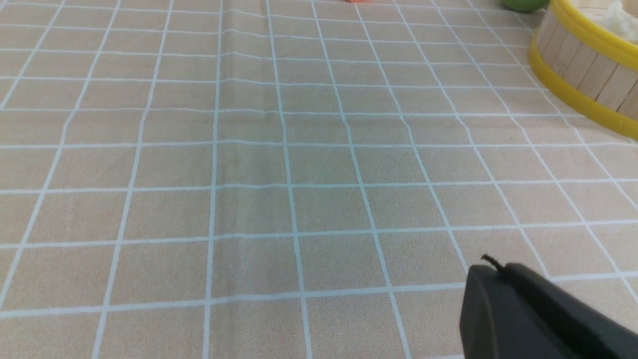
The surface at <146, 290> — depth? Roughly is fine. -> 222 mm
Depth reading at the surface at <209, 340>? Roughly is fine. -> 208 mm
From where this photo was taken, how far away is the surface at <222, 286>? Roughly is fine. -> 229 mm
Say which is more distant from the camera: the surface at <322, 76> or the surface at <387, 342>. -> The surface at <322, 76>
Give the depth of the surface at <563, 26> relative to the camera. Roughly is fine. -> 393 mm
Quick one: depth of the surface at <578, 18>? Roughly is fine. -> 379 mm
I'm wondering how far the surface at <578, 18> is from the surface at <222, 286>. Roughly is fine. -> 360 mm
